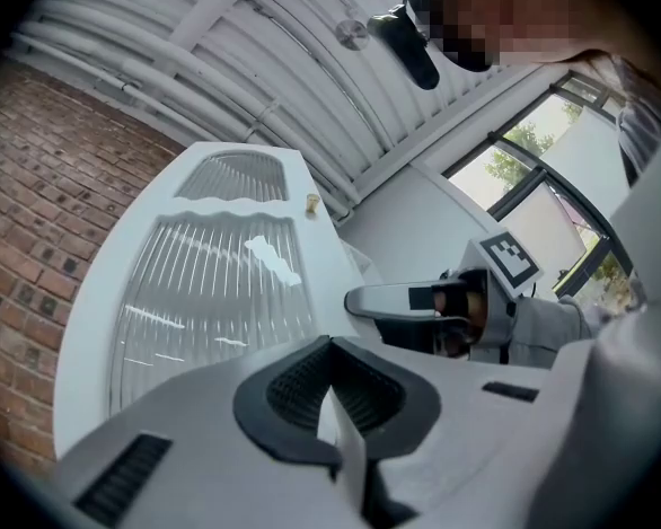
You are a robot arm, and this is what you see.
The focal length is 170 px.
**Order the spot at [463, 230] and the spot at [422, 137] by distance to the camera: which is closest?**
the spot at [463, 230]

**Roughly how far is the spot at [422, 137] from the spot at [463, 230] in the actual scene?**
about 3.4 feet

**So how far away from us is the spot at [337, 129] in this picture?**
about 4.1 feet

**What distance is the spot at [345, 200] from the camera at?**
about 5.2 feet

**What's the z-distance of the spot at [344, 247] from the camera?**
about 2.7 feet

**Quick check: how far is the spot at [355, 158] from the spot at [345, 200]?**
about 1.5 feet

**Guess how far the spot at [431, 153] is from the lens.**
about 4.3 feet

